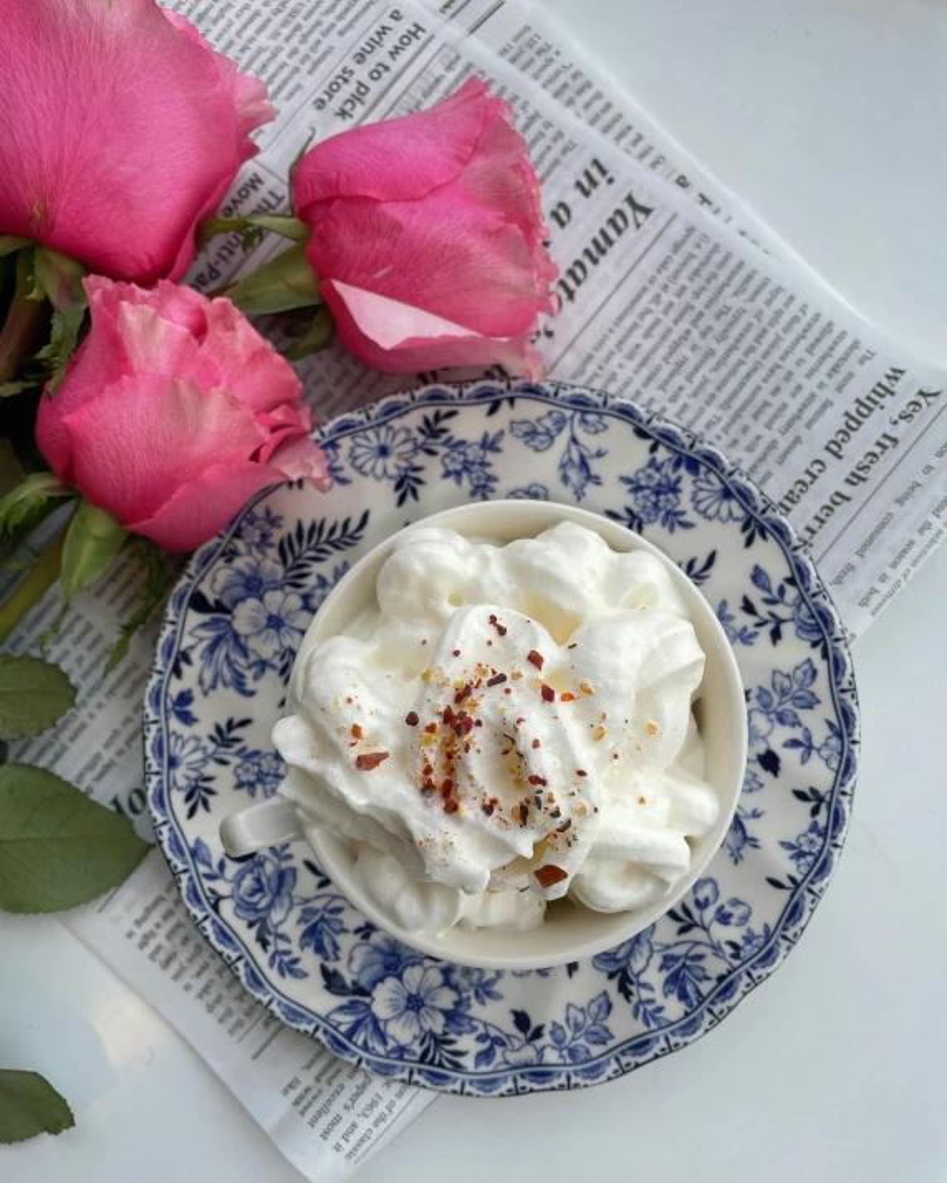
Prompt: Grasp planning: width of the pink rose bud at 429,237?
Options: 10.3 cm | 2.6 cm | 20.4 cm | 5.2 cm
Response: 5.2 cm

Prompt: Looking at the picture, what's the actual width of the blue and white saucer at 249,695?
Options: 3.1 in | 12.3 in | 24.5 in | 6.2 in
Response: 6.2 in

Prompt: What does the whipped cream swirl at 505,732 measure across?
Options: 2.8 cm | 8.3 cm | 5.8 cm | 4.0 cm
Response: 8.3 cm

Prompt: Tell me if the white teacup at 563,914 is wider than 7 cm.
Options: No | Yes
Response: Yes

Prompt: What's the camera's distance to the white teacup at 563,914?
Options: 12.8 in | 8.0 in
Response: 12.8 in

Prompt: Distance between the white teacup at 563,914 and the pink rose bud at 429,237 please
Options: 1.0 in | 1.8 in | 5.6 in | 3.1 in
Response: 5.6 in

